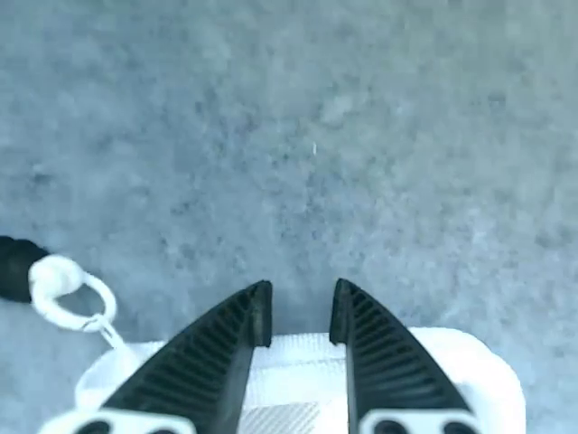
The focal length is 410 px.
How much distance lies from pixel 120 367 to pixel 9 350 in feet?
0.162

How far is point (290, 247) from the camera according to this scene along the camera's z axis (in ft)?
0.502

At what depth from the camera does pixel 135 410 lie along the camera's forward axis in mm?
80

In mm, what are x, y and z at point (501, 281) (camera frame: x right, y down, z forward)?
(77, 25, 157)

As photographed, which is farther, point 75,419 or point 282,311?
point 282,311

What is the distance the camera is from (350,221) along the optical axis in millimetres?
153

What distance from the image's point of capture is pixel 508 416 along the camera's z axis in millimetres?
142

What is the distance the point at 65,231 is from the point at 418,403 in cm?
13.2

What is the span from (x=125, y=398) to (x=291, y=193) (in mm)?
88

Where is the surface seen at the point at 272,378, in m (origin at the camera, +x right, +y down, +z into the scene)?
(-0.009, 0.049, 0.125)

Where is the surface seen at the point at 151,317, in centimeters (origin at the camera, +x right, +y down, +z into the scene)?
(-5.6, 3.7, 15.2)

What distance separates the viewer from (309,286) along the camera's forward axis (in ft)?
0.506

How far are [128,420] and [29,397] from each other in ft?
0.371

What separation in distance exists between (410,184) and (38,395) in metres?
0.161

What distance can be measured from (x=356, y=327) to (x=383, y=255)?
0.052 m

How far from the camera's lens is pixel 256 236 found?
15.2 cm

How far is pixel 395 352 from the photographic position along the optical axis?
97 mm

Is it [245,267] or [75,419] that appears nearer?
[75,419]

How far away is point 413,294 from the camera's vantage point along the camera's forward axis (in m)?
0.156

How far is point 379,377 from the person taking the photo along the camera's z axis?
0.295ft

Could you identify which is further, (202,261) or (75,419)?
(202,261)
